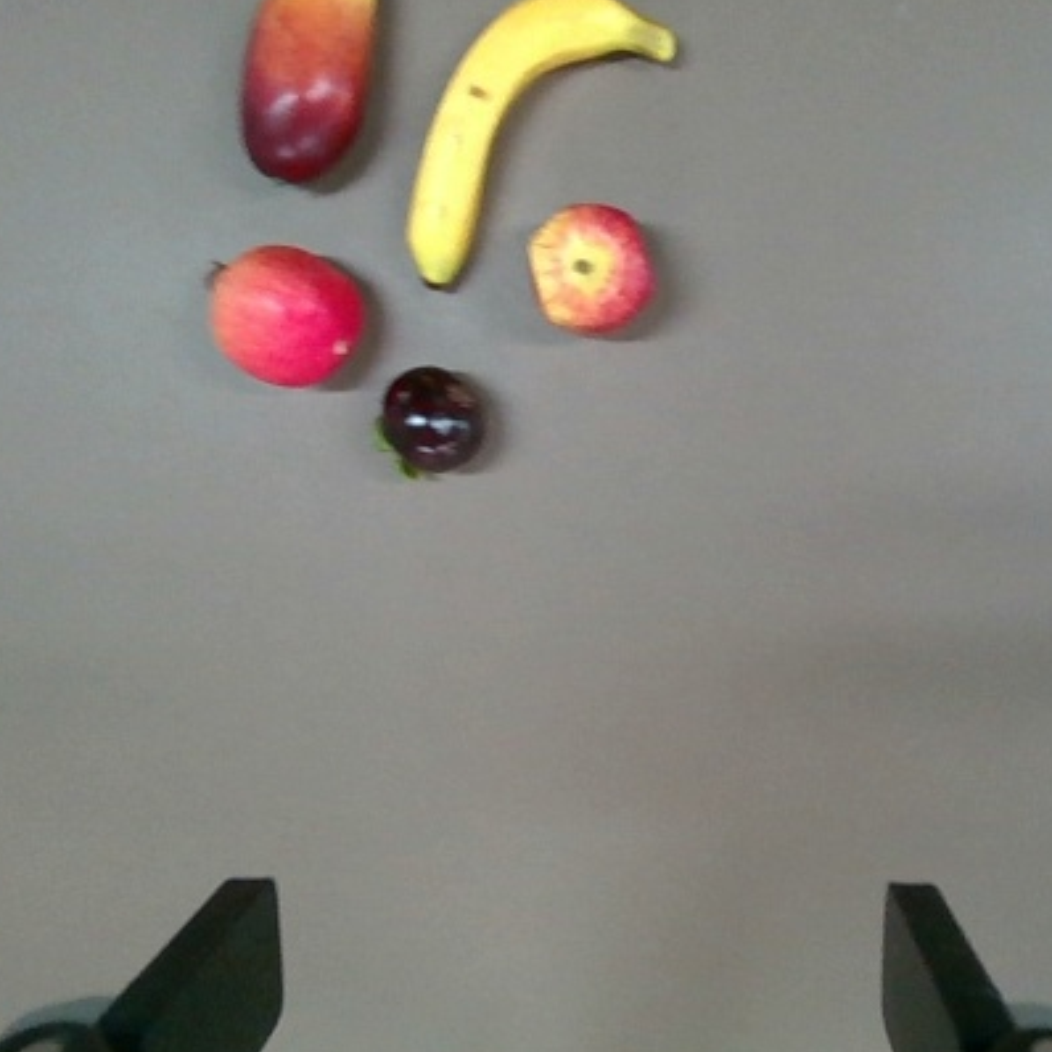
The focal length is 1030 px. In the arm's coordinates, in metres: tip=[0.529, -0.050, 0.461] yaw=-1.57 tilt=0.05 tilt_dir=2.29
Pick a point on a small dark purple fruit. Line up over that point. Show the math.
Small dark purple fruit: pixel (434, 405)
Going straight down, the gripper lands at: (660, 555)
Gap right in the image ≈ -0.121 m
Gap up in the image ≈ 0.093 m
Image right, in the arm's axes = (cos(yaw), sin(yaw)) = (cos(-1.57), sin(-1.57)) = (0.001, -1.000)
Image up, in the arm's axes = (-sin(yaw), cos(yaw)) = (1.000, 0.001)
Move = gap right × image right + gap up × image up = -0.121 × (0.001, -1.000) + 0.093 × (1.000, 0.001) = (0.093, 0.121) m
New position = tip + move = (0.529, -0.050) + (0.093, 0.121) = (0.622, 0.071) m
Distance to move = √(0.093² + 0.121²) = 0.153 m
Lined up to begin with (within 0.02 m)? 0.153 ≥ 0.02, so no
